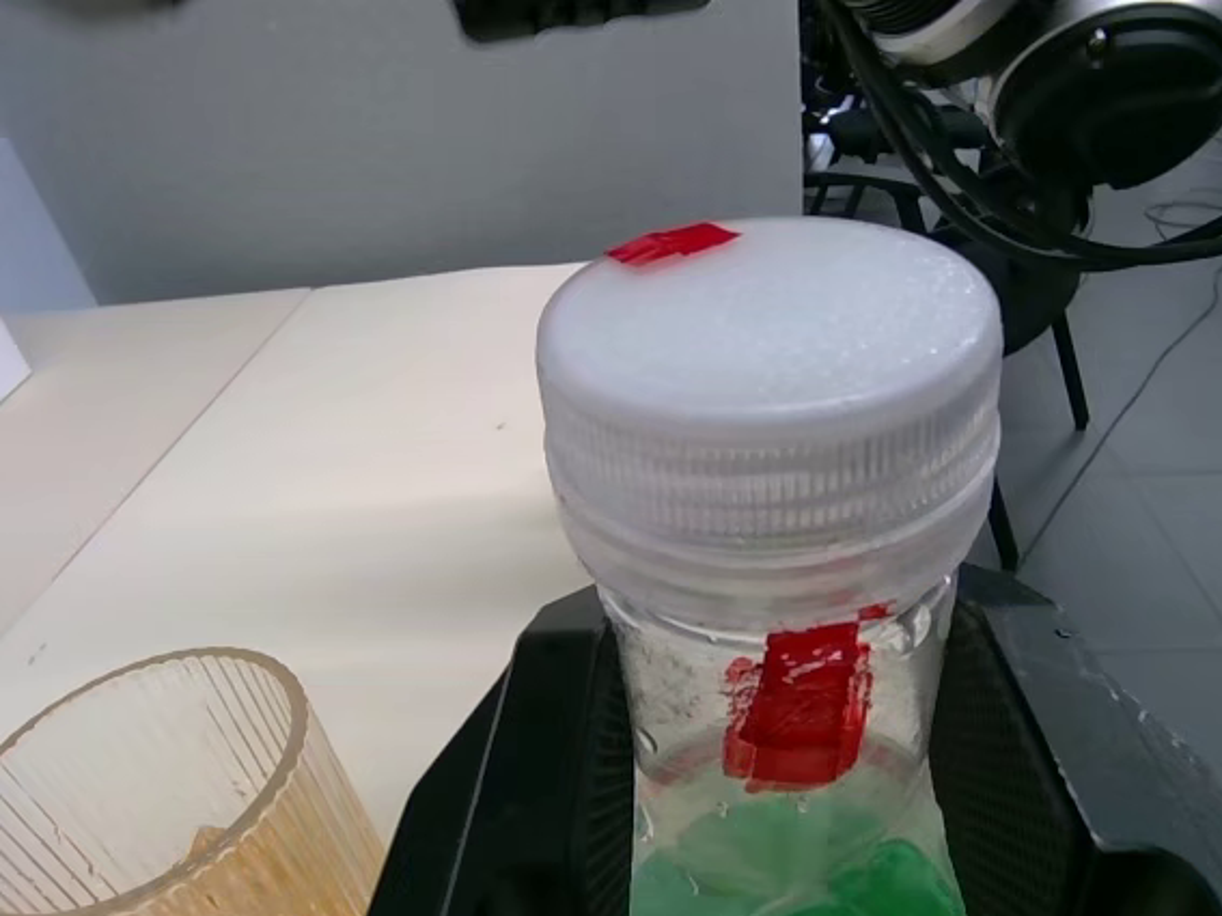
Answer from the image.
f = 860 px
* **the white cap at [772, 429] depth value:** 2.2 inches
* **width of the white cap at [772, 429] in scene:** 1.3 inches
